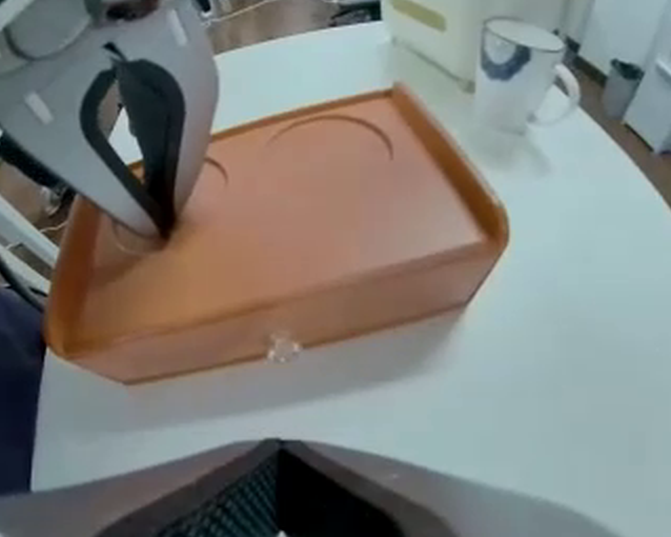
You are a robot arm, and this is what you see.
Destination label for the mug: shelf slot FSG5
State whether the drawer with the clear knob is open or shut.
Shut
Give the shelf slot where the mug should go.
The mug should go in shelf slot FSG5.
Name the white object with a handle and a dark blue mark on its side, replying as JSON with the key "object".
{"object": "mug"}
Find the distance between the point at (x=457, y=89) and the point at (x=144, y=264). Measure in inches. Round it.
15 inches.
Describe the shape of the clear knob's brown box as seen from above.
It is roughly rectangular.
Compared with the point at (x=364, y=106), is the point at (x=57, y=319) farther from the camera?
Nope.
Distance between the point at (x=57, y=319) and the spot at (x=285, y=354) please
Measure in inches. Round it.
5 inches.
Is the point at (x=144, y=264) further back in the scene than the point at (x=526, y=53)?
Nope.
